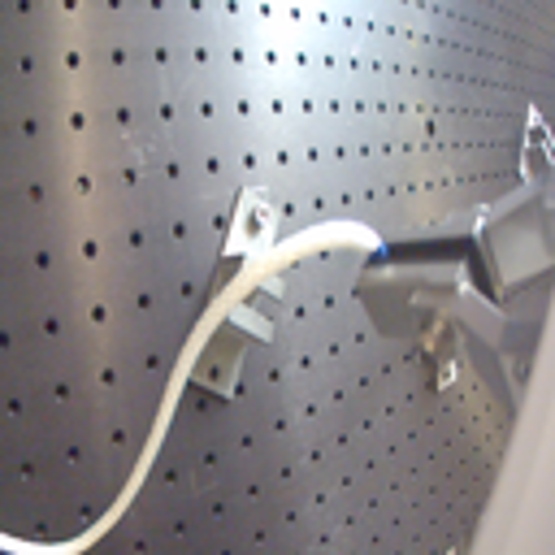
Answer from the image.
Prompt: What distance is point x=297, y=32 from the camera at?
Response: Approx. 29 cm.

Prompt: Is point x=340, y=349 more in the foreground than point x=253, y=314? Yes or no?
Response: No.

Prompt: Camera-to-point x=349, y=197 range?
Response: Approx. 31 cm.

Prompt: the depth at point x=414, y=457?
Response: Approx. 35 cm.

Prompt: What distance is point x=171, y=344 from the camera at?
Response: Approx. 24 cm.

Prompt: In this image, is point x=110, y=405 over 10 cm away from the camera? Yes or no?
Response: Yes.

